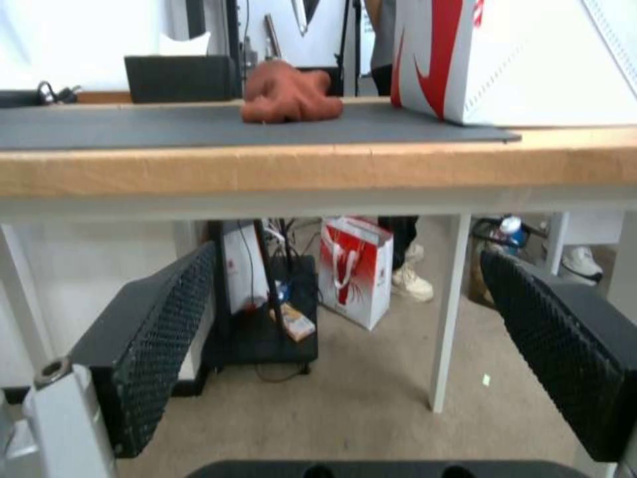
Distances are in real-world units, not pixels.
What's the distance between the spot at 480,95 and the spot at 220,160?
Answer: approximately 0.286 m
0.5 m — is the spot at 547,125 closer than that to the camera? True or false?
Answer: true
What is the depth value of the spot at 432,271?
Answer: approximately 1.849 m
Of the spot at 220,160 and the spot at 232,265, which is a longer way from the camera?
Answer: the spot at 232,265
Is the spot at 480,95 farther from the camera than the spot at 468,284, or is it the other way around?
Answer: the spot at 468,284
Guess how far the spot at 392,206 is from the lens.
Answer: approximately 0.297 m
